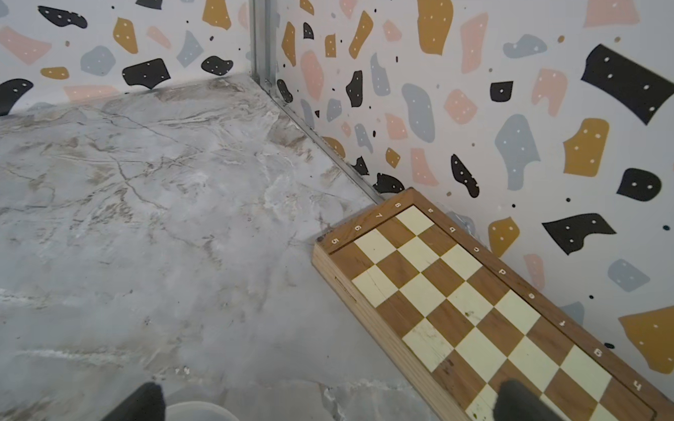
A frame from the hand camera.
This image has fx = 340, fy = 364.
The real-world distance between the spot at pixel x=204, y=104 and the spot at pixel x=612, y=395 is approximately 18.4 in.
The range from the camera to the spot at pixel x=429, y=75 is 12.9 in.
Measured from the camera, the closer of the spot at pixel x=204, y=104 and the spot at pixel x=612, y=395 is the spot at pixel x=612, y=395.
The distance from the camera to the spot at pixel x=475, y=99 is 11.8 in.
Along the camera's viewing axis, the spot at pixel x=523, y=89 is 10.5 in out.
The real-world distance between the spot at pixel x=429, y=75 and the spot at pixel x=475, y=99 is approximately 2.1 in.
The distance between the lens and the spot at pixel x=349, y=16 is 15.1 in.
